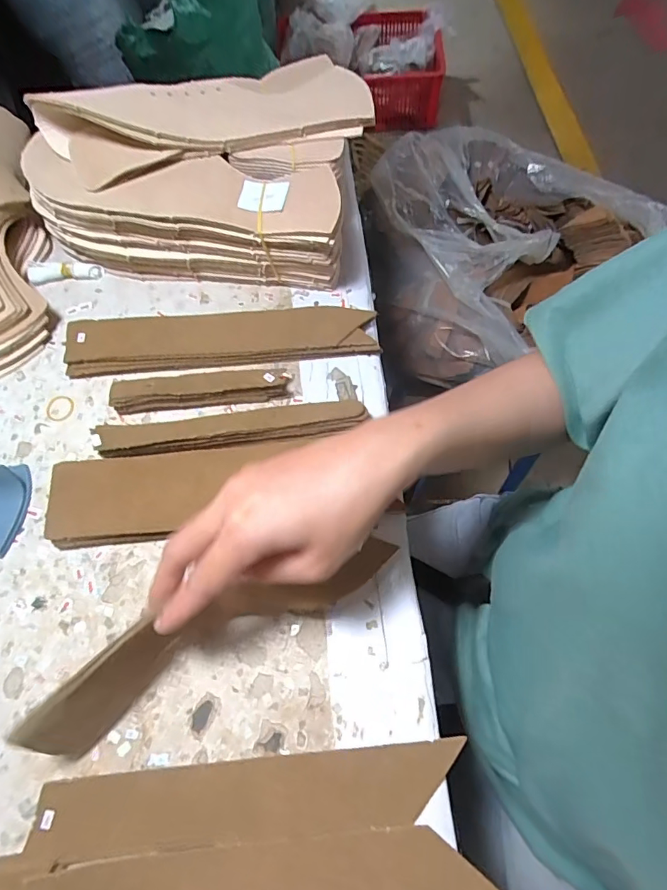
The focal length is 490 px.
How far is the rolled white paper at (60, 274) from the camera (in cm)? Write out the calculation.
Edges: (26, 277), (102, 268)
Actual size ~ 6.8 cm
Apparent size = sqrt((102 - 26)**2 + (277 - 268)**2) = 77 px
Depth = focal length * actual size / apparent size = 490 * 6.8 / 77 = 43.3 cm
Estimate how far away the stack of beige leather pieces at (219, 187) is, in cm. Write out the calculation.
Edges: (22, 171), (344, 171)
Actual size ~ 27.1 cm
Apparent size = 344 - 22 = 322 px
Depth = focal length * actual size / apparent size = 490 * 27.1 / 322 = 41.2 cm
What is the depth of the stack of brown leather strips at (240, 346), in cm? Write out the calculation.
Edges: (65, 350), (365, 327)
Actual size ~ 24.3 cm
Apparent size = sqrt((365 - 65)**2 + (350 - 327)**2) = 301 px
Depth = focal length * actual size / apparent size = 490 * 24.3 / 301 = 39.6 cm
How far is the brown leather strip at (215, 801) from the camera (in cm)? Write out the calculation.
Edges: (36, 823), (441, 781)
Actual size ~ 22.9 cm
Apparent size = sqrt((441 - 36)**2 + (823 - 781)**2) = 407 px
Depth = focal length * actual size / apparent size = 490 * 22.9 / 407 = 27.6 cm
